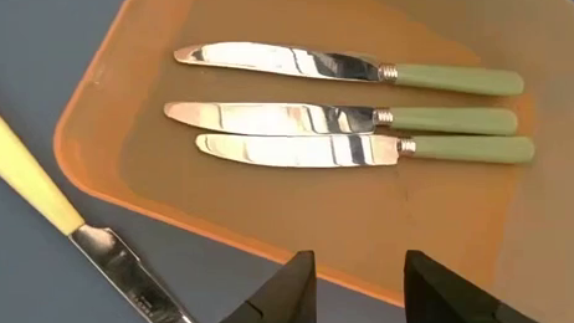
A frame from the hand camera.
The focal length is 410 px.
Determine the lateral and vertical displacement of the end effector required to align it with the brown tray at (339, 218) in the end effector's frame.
Left 2 mm, then down 35 mm.
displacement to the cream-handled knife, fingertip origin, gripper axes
Left 151 mm, then up 16 mm, then forward 85 mm.
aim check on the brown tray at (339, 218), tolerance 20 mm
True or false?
False.
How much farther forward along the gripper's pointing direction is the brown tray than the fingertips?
Roughly 120 mm.
